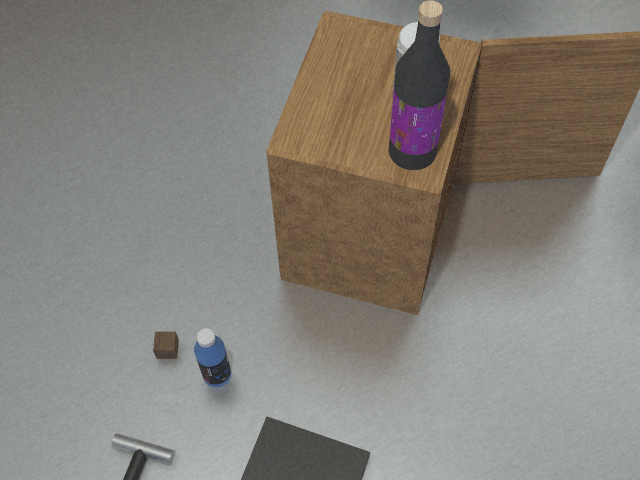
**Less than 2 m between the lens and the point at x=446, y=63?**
Yep.

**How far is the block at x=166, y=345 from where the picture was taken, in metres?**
The camera is separated from the block at x=166, y=345 by 1.61 m.

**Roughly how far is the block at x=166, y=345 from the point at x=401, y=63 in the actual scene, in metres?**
Measured point to point, the block at x=166, y=345 and the point at x=401, y=63 are 0.73 m apart.

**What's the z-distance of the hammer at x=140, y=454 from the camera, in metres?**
The range from the camera to the hammer at x=140, y=454 is 1.52 m.

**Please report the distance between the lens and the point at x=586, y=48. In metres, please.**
The distance between the lens and the point at x=586, y=48 is 1.50 m.

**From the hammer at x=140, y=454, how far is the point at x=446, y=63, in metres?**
The distance separating the hammer at x=140, y=454 and the point at x=446, y=63 is roughly 0.86 m.

